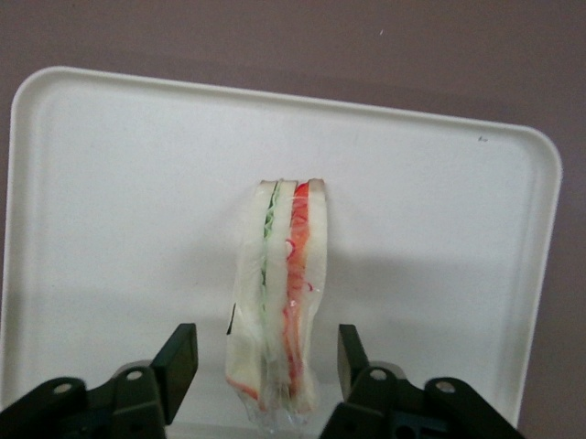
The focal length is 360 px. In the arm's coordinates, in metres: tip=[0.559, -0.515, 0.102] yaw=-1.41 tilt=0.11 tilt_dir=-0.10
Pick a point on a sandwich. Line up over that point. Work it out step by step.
Sandwich: at (280, 302)
Where the gripper would land: (270, 322)
Error right in the image ≈ 0.006 m
Error up in the image ≈ 0.010 m
Image right, in the arm's axes = (cos(yaw), sin(yaw)) = (cos(-1.41), sin(-1.41)) = (0.160, -0.987)
Image up, in the arm's axes = (-sin(yaw), cos(yaw)) = (0.987, 0.160)
Move = error right × image right + error up × image up = 0.006 × (0.160, -0.987) + 0.010 × (0.987, 0.160) = (0.011, -0.004) m
New position = tip + move = (0.559, -0.515) + (0.011, -0.004) = (0.570, -0.519) m
Length of the move = √(0.011² + (-0.004)²) = 0.012 m
Already lined up (within 0.02 m)? 0.012 < 0.02, so yes
